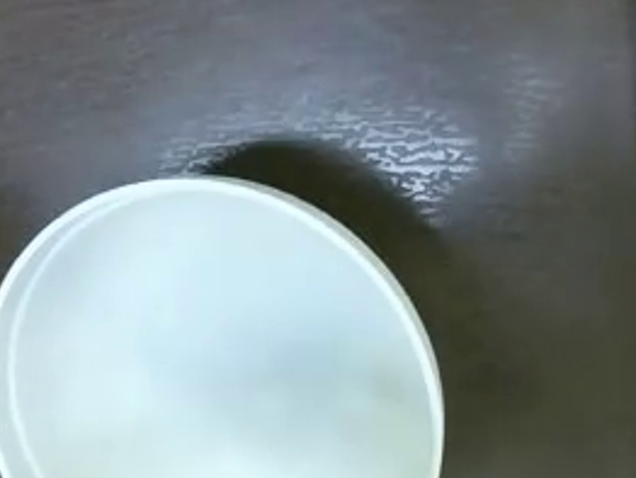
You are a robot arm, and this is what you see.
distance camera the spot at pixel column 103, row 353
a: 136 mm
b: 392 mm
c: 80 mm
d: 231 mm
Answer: d
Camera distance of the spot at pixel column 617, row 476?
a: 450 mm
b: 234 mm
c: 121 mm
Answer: b
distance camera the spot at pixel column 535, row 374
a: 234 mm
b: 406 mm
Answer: a
